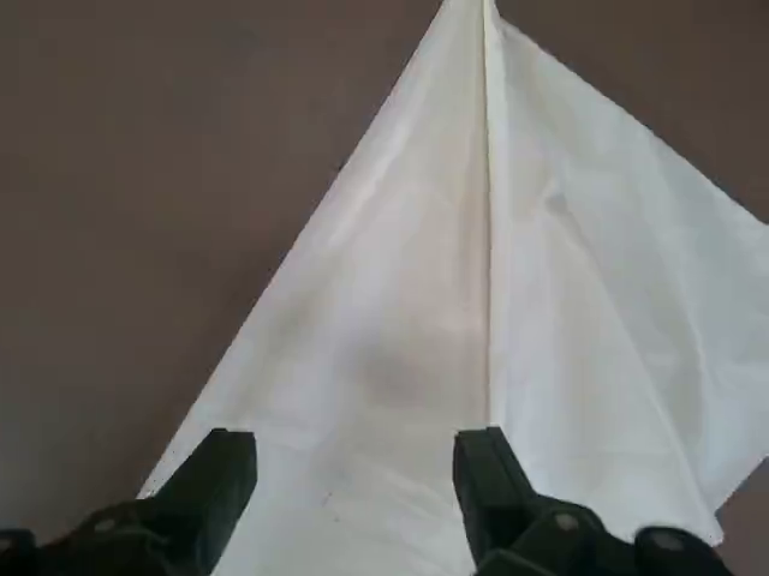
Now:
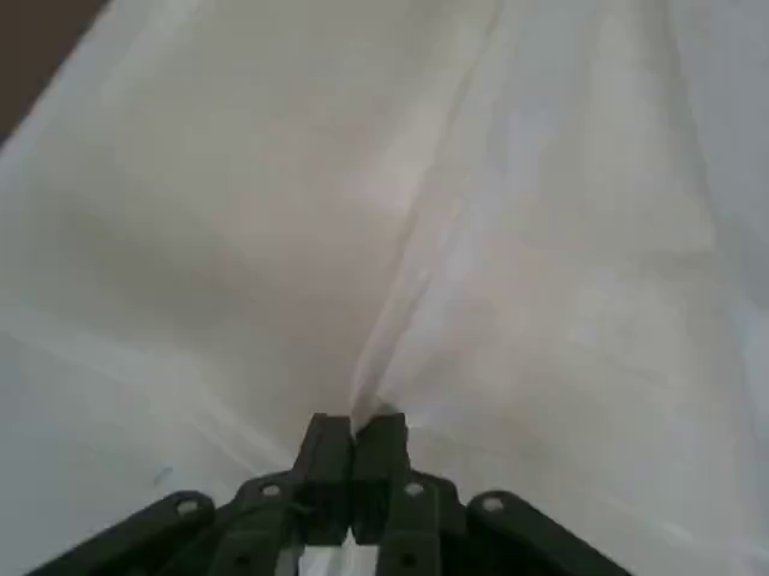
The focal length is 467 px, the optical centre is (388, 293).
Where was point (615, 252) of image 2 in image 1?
[563, 338]
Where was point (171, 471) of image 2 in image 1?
[332, 495]
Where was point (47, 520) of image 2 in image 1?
[262, 534]
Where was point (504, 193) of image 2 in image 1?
[500, 317]
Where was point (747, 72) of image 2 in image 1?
[619, 240]
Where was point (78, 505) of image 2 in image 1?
[280, 523]
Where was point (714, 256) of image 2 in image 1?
[615, 336]
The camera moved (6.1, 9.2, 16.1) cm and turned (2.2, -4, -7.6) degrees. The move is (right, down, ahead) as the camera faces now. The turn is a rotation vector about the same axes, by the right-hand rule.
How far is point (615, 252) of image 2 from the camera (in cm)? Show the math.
Match in image 1: (563, 338)
Lens distortion: small
Corrected for the turn = (563, 338) rotated by (-2.2, 4, 7.6) degrees = (593, 384)
Parallax in y = 384 - 252 = 132 px
Pixels from centre = 384 - 293 = 91 px
Depth = (focal length · move down - pixels from centre · move ahead) / parallax = (467 · 9.2 - 91 · 16.1) / 132 = (4296.4 - 1465.1) / 132 = 2831.3 / 132 = 21.4 cm
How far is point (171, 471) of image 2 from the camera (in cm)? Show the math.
Match in image 1: (332, 495)
Lens distortion: small
Corrected for the turn = (332, 495) rotated by (-2.2, 4, 7.6) degrees = (336, 508)
Parallax in x = 336 - 171 = 165 px
Pixels from centre = 336 - 388 = -52 px
Depth = (focal length · move right - pixels from centre · move ahead) / parallax = (467 · 6.1 - (-52) · 16.1) / 165 = (2848.7 - (-837.2)) / 165 = 3685.9 / 165 = 22.3 cm
